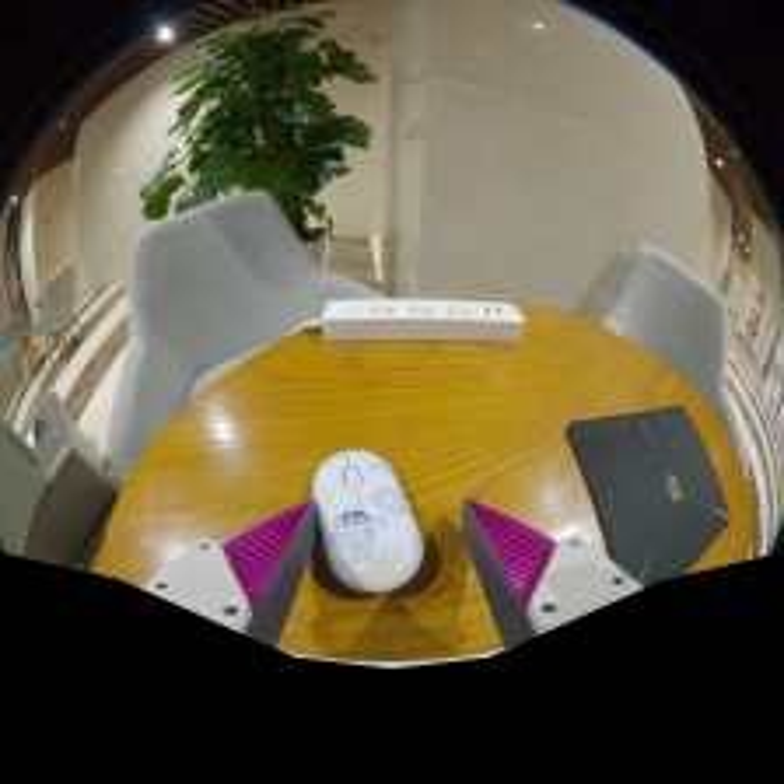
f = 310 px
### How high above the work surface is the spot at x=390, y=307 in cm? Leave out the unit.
2.7

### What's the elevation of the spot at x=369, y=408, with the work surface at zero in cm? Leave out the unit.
0.0

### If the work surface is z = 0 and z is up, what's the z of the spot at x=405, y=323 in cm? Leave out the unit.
2.0

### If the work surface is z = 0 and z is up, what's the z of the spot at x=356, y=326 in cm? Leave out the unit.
1.6

